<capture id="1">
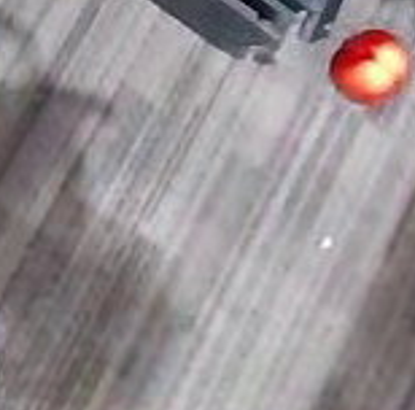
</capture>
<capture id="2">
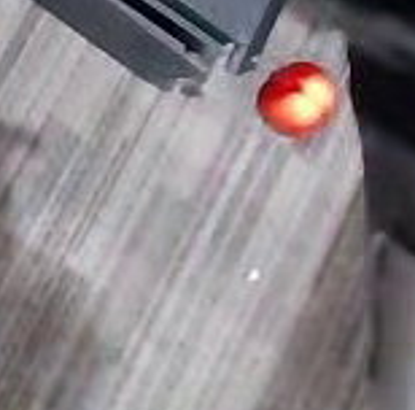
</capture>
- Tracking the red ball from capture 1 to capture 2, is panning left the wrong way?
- no
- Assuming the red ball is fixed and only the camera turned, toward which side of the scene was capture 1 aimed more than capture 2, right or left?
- left
